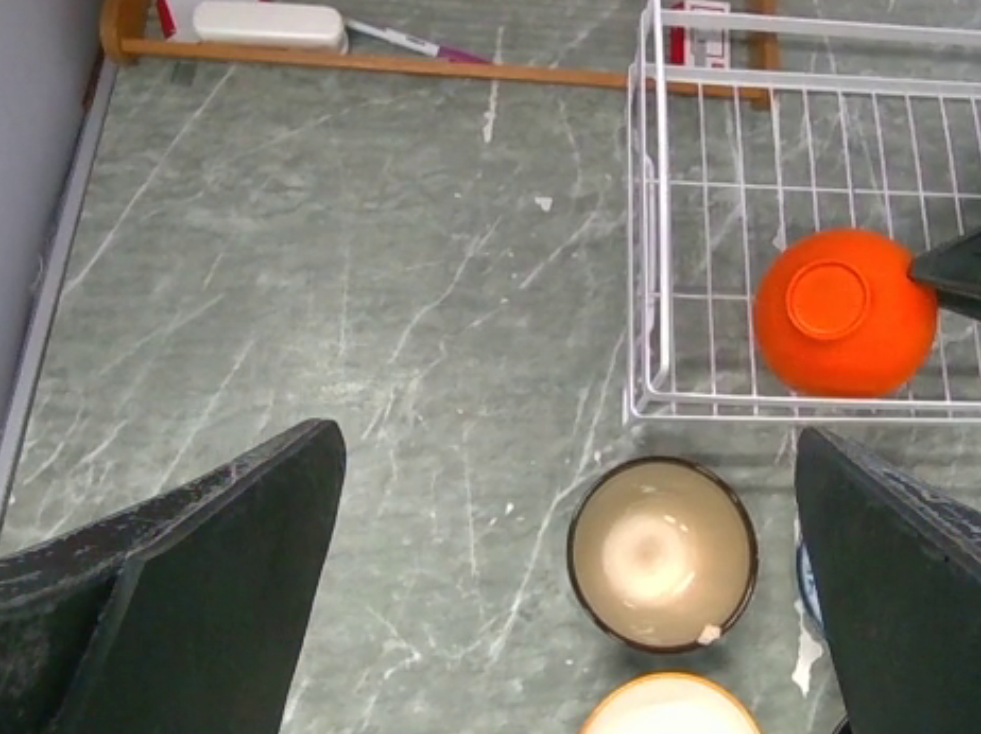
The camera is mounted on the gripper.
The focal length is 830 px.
Query: Looking at the bright orange-red bowl at (x=846, y=323), how wide is it? Round it.
Result: Approximately 11 centimeters
Query: Looking at the brown bowl at (x=663, y=550), how wide is it? Round it.
Result: Approximately 11 centimeters
